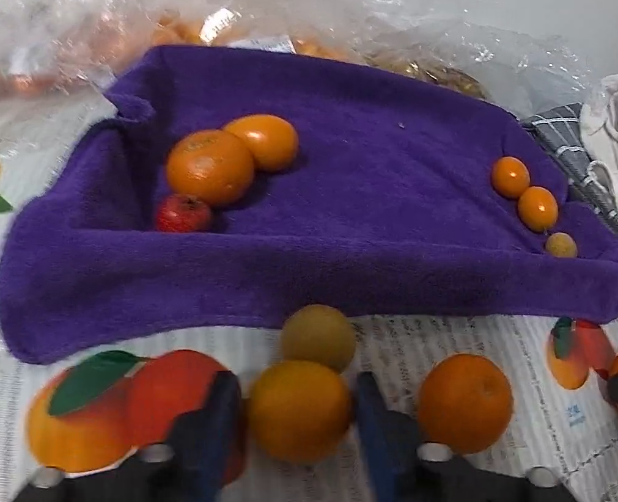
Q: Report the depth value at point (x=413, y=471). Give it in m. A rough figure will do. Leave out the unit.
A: 0.07
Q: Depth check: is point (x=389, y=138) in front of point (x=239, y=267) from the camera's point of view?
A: Nope
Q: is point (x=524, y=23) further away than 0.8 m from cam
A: Nope
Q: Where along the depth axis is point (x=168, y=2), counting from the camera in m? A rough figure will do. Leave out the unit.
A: 0.26
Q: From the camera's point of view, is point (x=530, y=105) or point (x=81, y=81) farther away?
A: point (x=530, y=105)
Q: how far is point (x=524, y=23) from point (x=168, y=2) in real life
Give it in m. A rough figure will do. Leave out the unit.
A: 0.45
